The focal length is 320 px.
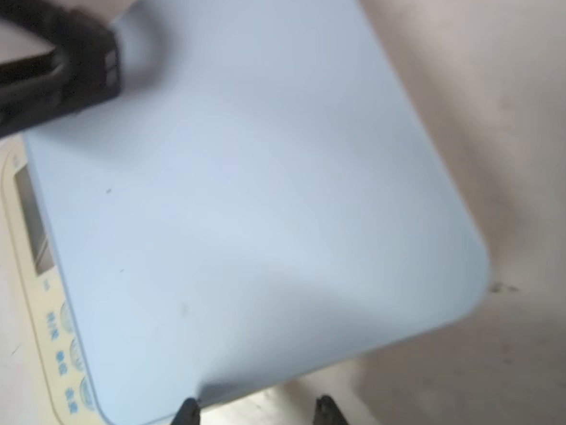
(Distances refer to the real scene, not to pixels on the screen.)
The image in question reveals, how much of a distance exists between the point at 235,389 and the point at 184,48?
0.102 metres

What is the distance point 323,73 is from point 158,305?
84 millimetres

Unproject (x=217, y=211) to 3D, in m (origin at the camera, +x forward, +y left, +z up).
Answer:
(0.100, 0.021, 0.000)

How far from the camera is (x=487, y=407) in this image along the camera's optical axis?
0.102 metres

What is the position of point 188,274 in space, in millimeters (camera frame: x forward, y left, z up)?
(101, 31, -19)

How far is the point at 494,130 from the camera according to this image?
0.360 ft

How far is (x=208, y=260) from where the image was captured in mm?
99

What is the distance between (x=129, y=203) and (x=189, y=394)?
6.2 centimetres

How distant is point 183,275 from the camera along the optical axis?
101mm

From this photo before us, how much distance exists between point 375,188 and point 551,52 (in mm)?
71

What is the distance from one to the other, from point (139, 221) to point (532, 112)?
0.421ft

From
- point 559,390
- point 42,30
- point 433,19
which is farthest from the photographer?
point 433,19

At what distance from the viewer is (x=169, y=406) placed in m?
0.099

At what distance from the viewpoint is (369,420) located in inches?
4.30

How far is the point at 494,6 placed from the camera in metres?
0.114

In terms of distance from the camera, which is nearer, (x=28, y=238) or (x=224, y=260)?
(x=224, y=260)

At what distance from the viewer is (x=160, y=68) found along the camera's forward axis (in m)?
0.108

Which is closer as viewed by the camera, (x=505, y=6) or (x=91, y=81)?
(x=91, y=81)

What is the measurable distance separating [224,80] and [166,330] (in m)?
0.077

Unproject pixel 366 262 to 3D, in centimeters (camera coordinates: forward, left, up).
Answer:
(8.8, -2.2, -1.3)

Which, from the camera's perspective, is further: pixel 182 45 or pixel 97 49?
pixel 182 45

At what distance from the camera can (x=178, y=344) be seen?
10.0 centimetres

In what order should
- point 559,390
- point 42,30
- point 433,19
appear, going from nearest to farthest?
point 42,30 < point 559,390 < point 433,19
